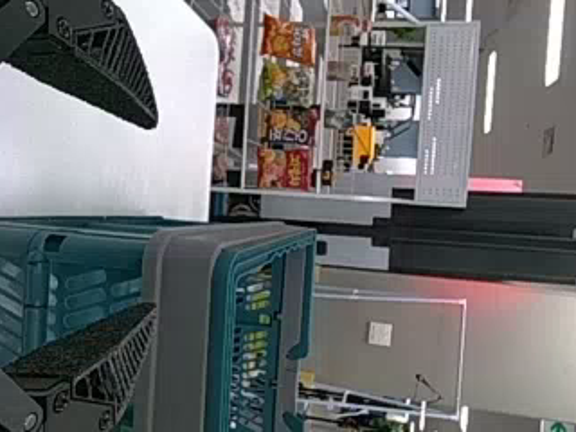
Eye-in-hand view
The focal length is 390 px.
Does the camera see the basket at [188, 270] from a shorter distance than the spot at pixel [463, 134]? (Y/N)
Y.
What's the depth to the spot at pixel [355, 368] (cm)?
Around 220.8 cm.
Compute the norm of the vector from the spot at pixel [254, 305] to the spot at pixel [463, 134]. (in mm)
Around 1216 mm.
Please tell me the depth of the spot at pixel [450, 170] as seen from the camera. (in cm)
Around 144.4 cm.
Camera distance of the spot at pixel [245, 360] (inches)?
Around 21.5 in.
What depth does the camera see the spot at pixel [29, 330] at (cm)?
Around 26.1 cm.
